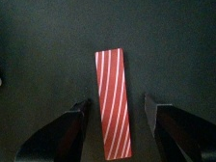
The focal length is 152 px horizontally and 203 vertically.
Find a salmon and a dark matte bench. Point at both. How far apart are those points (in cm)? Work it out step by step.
Salmon: at (113, 103), depth: about 14.4 cm
Dark matte bench: at (42, 21), depth: about 16.1 cm
Gap in the image plane: about 9.8 cm
Depth gap = 16.1 - 14.4 = 1.7 cm
Total distance = sqrt(gap in the image plane^2 + depth gap^2) = sqrt(9.8^2 + 1.7^2) = 9.9 cm
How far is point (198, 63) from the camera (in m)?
0.152
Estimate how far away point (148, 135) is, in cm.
15.8
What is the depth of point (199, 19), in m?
0.150
